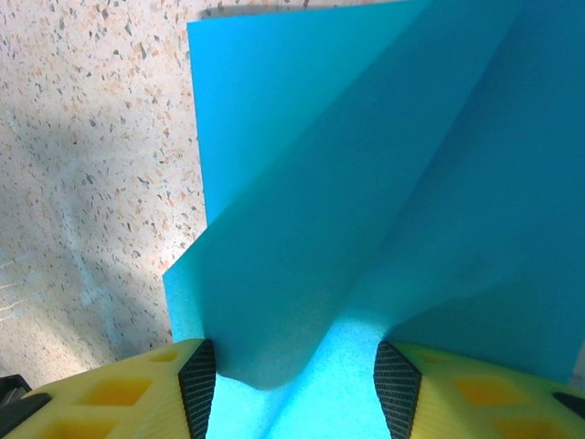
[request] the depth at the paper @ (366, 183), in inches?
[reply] Roughly 3.0 inches.
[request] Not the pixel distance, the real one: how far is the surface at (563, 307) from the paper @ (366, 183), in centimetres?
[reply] 4.3 centimetres
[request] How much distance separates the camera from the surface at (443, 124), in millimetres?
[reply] I'd say 66 millimetres.
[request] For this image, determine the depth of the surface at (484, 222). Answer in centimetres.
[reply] The surface at (484, 222) sits about 6.8 centimetres away.
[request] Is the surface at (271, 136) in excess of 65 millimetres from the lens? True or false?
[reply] True.
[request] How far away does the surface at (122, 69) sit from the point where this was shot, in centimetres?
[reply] Somewhere near 11.6 centimetres.
